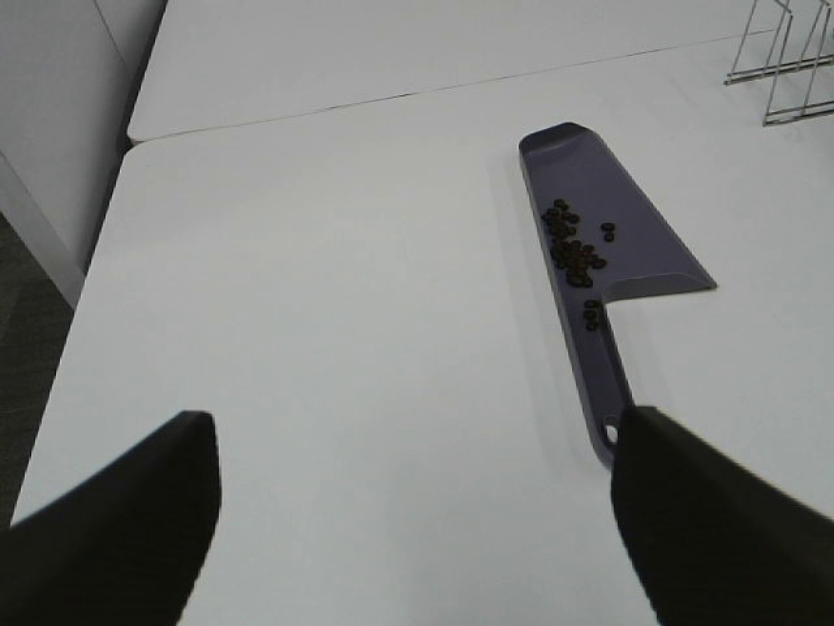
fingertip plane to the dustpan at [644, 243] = 369 mm.
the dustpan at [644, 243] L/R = Right.
